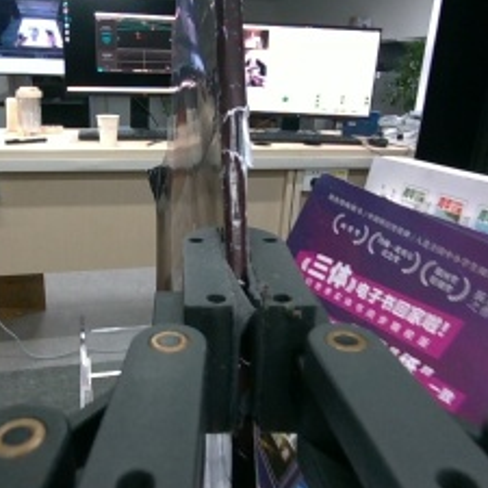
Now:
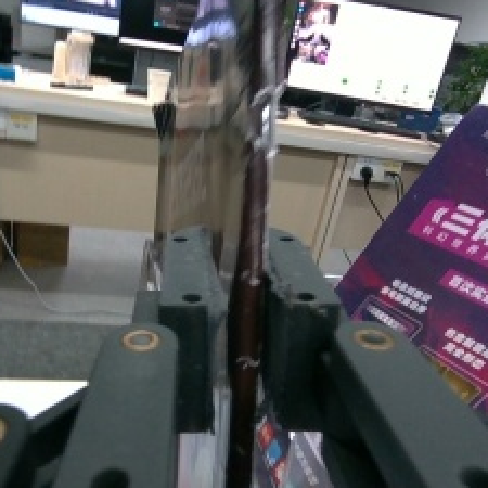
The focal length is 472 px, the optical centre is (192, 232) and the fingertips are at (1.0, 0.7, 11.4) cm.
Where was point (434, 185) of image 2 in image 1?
[301, 239]
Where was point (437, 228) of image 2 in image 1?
[305, 274]
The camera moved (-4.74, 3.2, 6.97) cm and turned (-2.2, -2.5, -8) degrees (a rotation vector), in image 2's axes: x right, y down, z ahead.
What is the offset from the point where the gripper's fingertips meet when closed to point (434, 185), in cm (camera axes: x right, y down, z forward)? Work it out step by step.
In image 1: (301, 239)
Lens distortion: small
Corrected for the turn = (301, 239) rotated by (2.2, 2.5, 8) degrees = (322, 238)
Shift in x = 322 - 434 = -112 px
Pixels from centre = 322 - 192 = 130 px
Depth = (focal length * move right - pixels from centre * move ahead) / shift = (472 * (-4.74) - 130 * 6.97) / (-112) = (-2237.28 - 906.1) / (-112) = -3143.38 / (-112) = 28.1 cm
Right of the camera = (x - centre x) * depth / focal length = (434 - 192) * 28.1 / 472 = 14.4 cm
Down from the camera = (y - centre y) * depth / focal length = (185 - 232) * 28.1 / 472 = -2.8 cm
Offset = (right, down, depth) - fingertips = (14.4, -2.8, 28.1) - (1.0, 0.7, 11.4) = (13.4, -3.5, 16.7) cm
Between the fingers? no
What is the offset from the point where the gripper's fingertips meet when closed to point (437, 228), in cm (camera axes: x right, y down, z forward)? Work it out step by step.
In image 1: (305, 274)
Lens distortion: small
Corrected for the turn = (305, 274) rotated by (2.2, 2.5, 8) degrees = (321, 273)
Shift in x = 321 - 437 = -116 px
Pixels from centre = 321 - 192 = 129 px
Depth = (focal length * move right - pixels from centre * move ahead) / shift = (472 * (-4.74) - 129 * 6.97) / (-116) = (-2237.28 - 899.13) / (-116) = -3136.41 / (-116) = 27.0 cm
Right of the camera = (x - centre x) * depth / focal length = (437 - 192) * 27.0 / 472 = 14.0 cm
Down from the camera = (y - centre y) * depth / focal length = (228 - 232) * 27.0 / 472 = -0.2 cm
Offset = (right, down, depth) - fingertips = (14.0, -0.2, 27.0) - (1.0, 0.7, 11.4) = (13.0, -0.9, 15.6) cm
Between the fingers? no
